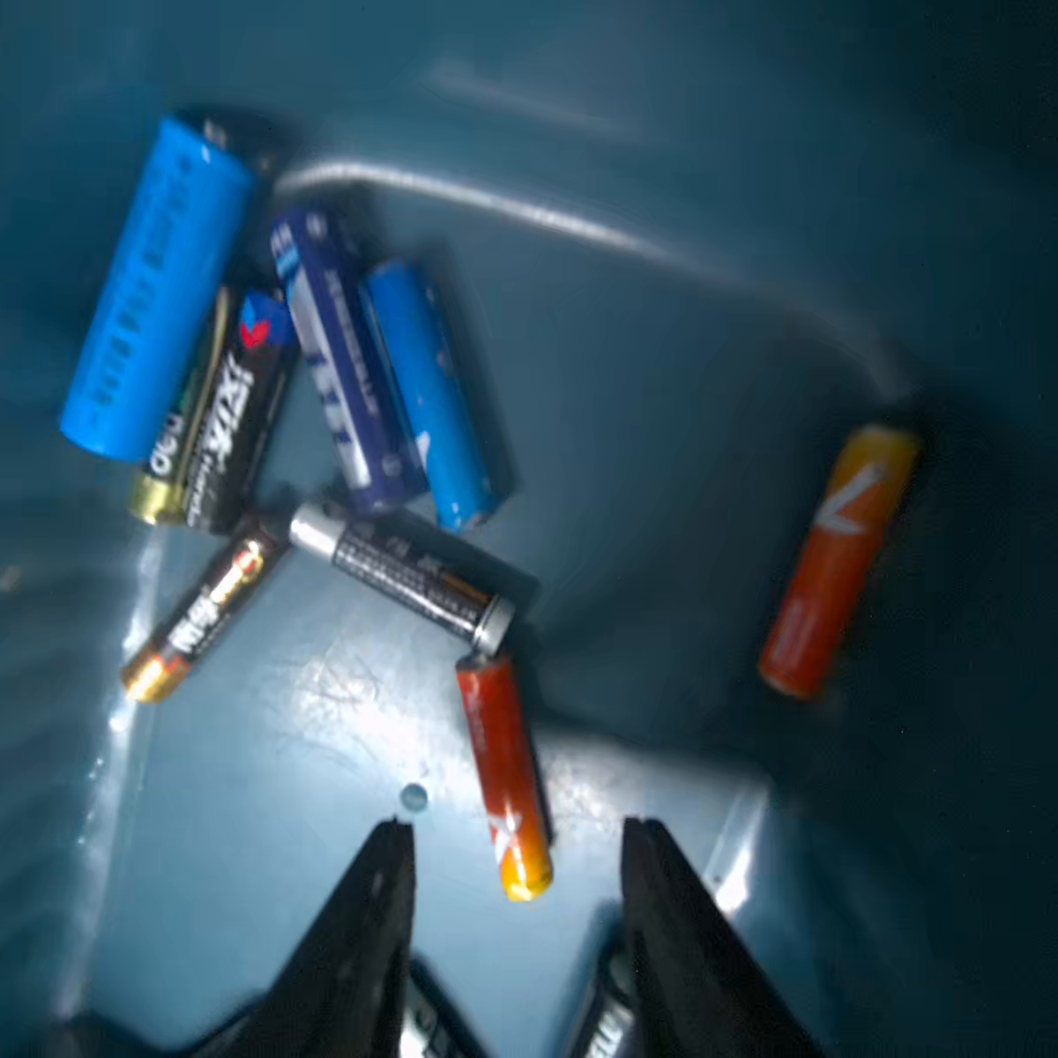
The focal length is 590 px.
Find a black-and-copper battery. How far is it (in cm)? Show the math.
Pixel: (247, 560)
Edges: (132, 698), (277, 526)
Apparent size = √((277 − 132)² + (698 − 526)²) = 225 px
Real size ≈ 4.4 cm
Distance = focal length × real size ÷ apparent size = 590 × 4.4 ÷ 225 = 11.5 cm
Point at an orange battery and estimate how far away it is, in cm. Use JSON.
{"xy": [875, 465], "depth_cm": 9.4}
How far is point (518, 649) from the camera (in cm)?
11.2
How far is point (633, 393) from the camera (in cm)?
10.2
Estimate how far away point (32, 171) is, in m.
0.08
